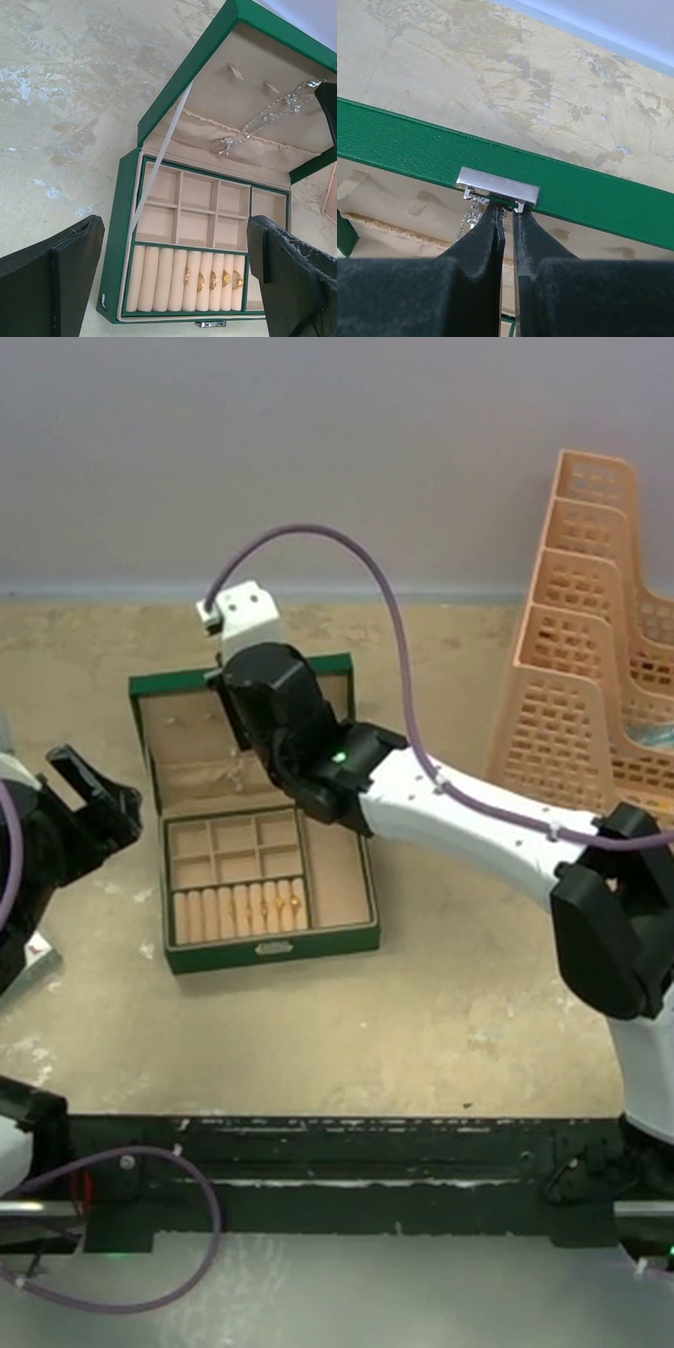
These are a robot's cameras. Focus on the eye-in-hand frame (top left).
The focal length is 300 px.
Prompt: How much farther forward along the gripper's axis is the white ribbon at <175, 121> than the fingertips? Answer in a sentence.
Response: Looking down the gripper's axis, the fingertips are behind the white ribbon at <175, 121> by 4.8 inches.

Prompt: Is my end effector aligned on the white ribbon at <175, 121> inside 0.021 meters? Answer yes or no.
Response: No.

